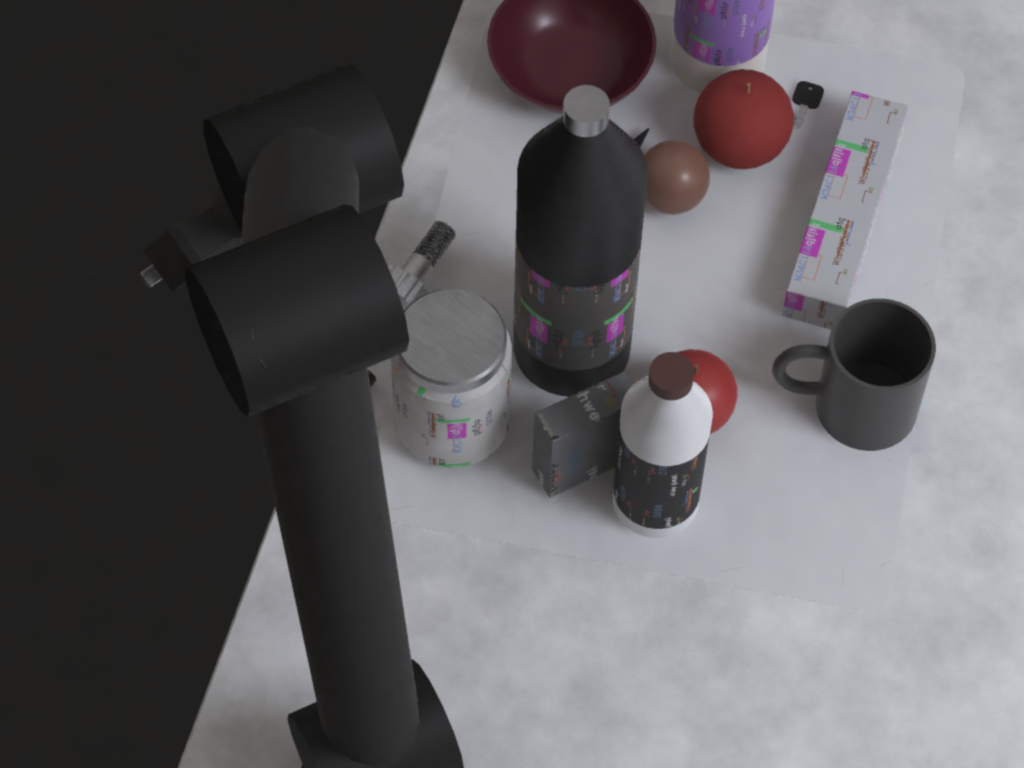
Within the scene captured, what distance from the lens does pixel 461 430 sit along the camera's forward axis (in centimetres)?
191.5

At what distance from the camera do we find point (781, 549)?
76.40 inches

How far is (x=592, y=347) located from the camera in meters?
1.94

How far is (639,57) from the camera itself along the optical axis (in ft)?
6.98

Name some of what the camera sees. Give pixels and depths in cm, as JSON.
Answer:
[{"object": "key", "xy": [806, 99], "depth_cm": 213.1}, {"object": "ball", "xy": [675, 177], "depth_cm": 203.4}]

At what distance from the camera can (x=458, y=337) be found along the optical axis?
188.1cm

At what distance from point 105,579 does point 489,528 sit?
76.6 cm

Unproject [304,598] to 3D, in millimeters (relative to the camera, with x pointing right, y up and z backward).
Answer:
(-120, -124, -1567)

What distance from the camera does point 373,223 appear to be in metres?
2.81

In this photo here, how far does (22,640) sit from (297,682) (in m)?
0.76

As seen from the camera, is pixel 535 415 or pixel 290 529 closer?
pixel 290 529

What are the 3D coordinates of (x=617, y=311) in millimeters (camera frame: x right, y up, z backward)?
(75, 51, -1913)

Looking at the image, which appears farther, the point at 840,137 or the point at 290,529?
the point at 840,137

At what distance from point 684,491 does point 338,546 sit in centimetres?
43.9

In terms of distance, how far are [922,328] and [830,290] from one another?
9.5 cm

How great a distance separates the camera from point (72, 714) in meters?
2.54

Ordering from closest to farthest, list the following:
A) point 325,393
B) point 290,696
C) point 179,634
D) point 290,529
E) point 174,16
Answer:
1. point 325,393
2. point 290,529
3. point 290,696
4. point 179,634
5. point 174,16

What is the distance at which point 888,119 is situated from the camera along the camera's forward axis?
2.08 m
